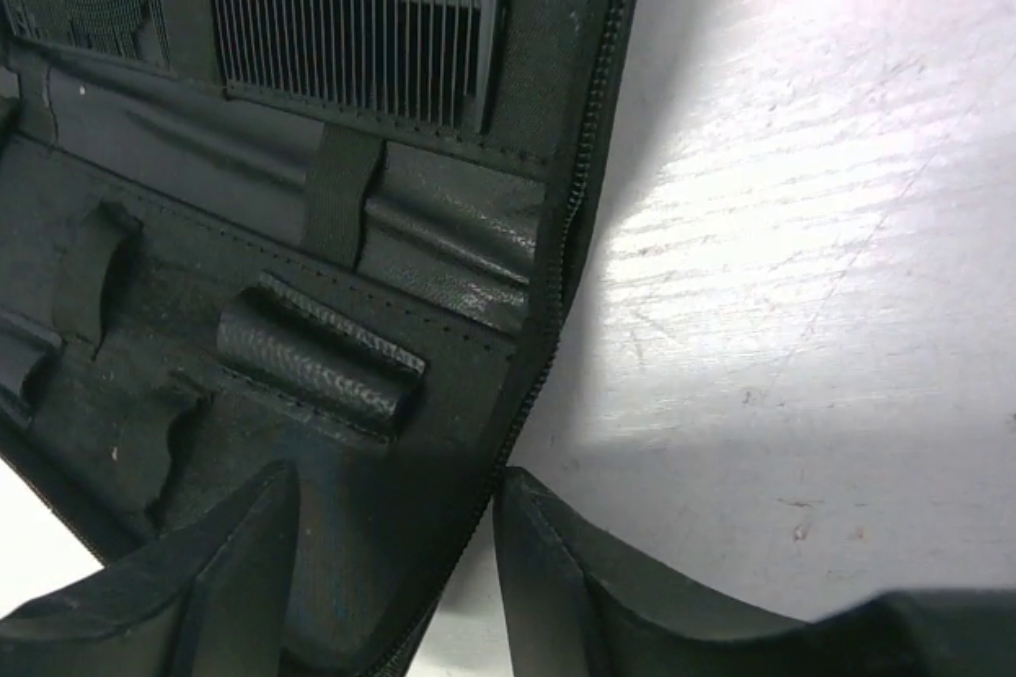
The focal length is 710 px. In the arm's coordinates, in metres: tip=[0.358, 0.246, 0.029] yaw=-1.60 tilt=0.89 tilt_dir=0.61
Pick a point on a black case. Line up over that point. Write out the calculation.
Black case: pixel (243, 278)
Where the gripper would land: (400, 474)
Error right in the image ≈ -0.054 m
Error up in the image ≈ 0.040 m
Image right, in the arm's axes = (cos(yaw), sin(yaw)) = (cos(-1.60), sin(-1.60)) = (-0.029, -1.000)
Image up, in the arm's axes = (-sin(yaw), cos(yaw)) = (1.000, -0.029)
Move = error right × image right + error up × image up = -0.054 × (-0.029, -1.000) + 0.040 × (1.000, -0.029) = (0.042, 0.053) m
Goal = tip + move = (0.358, 0.246) + (0.042, 0.053) = (0.400, 0.299) m
Length of the move = √(0.042² + 0.053²) = 0.068 m
Lined up already (within 0.02 m)? 0.068 ≥ 0.02, so no
